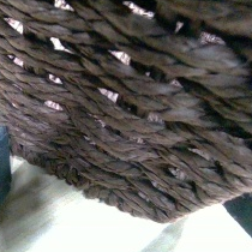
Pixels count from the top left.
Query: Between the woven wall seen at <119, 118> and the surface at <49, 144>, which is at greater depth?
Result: the surface at <49, 144>
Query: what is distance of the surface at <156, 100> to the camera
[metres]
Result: about 0.05 metres
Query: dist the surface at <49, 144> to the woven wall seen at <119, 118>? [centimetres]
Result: about 4 centimetres
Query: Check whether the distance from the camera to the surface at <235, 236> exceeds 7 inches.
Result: no
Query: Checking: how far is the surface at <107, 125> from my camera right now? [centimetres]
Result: about 7 centimetres
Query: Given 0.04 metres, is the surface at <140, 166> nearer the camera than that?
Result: no
